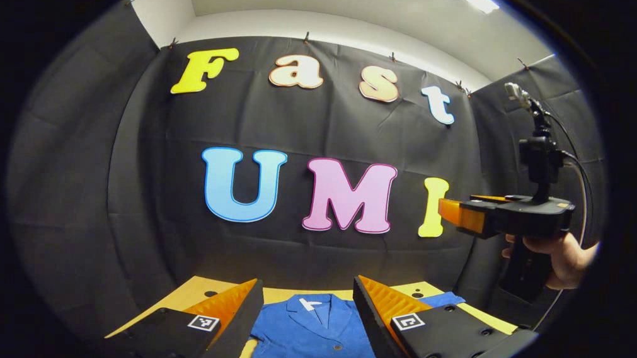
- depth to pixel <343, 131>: 30.8 inches
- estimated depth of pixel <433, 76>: 35.7 inches
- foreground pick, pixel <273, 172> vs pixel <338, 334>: pixel <338, 334>
